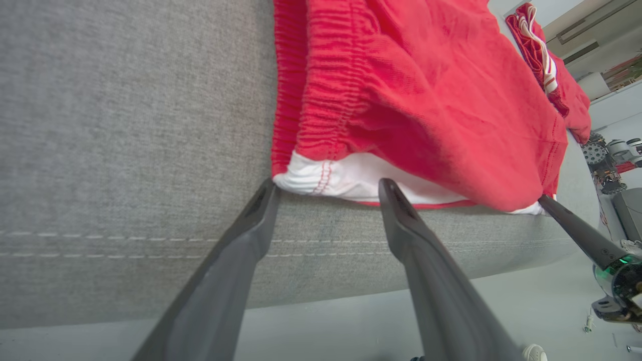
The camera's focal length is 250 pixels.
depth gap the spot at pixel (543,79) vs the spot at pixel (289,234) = 19.9 cm
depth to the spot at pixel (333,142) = 8.2 cm
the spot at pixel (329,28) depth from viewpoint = 7.2 cm
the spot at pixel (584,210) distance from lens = 34.1 cm
